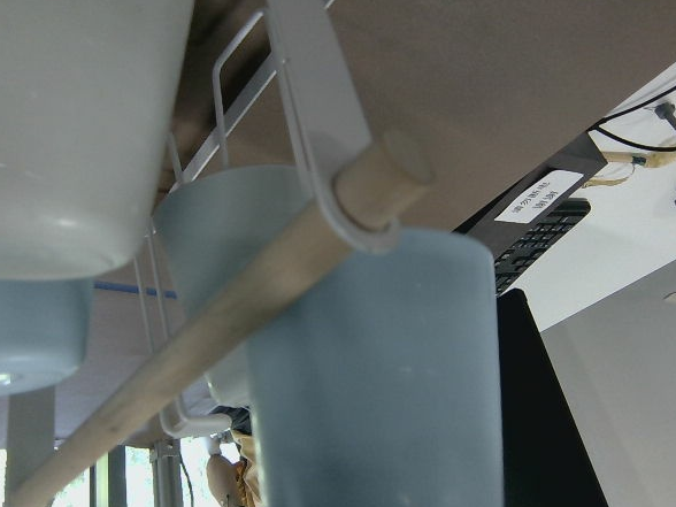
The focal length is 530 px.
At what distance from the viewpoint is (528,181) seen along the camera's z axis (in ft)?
1.626

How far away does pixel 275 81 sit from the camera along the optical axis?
0.915ft

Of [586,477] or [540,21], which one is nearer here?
[540,21]

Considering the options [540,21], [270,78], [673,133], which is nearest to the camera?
[270,78]

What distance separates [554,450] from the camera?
1.519 ft

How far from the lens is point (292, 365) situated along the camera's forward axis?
123mm

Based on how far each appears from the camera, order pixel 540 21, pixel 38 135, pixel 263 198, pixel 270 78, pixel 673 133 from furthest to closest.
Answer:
pixel 673 133 > pixel 540 21 > pixel 270 78 > pixel 263 198 > pixel 38 135

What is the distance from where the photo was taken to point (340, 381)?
11.8cm

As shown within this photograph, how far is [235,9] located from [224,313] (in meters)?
0.172

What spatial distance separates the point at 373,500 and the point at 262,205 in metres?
0.112

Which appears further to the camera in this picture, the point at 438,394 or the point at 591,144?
the point at 591,144

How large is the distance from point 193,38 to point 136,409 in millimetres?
172

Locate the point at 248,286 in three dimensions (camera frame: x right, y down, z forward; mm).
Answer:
(-19, 7, 114)

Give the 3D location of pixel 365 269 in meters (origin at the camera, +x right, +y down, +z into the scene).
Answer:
(0.006, 0.004, 0.120)

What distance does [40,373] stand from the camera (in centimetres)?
15.1

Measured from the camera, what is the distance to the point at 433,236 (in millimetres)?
126

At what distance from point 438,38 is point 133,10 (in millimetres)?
216

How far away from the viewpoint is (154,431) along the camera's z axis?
0.722 m

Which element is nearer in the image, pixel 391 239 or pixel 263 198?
pixel 391 239

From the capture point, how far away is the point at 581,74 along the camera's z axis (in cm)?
33.6

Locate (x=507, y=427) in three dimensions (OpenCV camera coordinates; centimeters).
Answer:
(16.2, 16.5, 51.0)

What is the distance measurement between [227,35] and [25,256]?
0.584 ft

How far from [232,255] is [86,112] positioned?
0.096m
